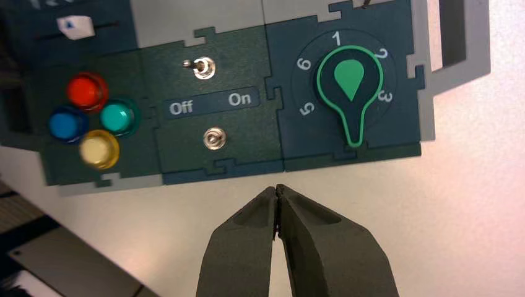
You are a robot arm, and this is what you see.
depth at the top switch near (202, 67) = 19cm
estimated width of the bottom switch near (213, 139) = 2cm
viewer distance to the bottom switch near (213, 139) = 20cm
